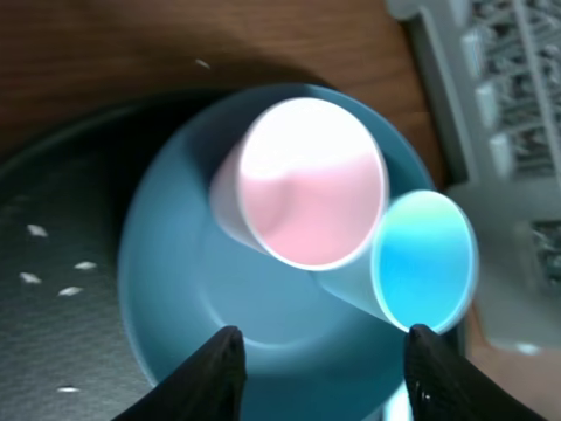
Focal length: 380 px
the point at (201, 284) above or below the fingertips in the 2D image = above
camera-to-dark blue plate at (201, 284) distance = 22 cm
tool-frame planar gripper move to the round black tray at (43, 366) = left by 14 cm; down by 8 cm
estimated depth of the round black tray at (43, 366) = 19 cm
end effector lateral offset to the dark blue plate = left by 7 cm
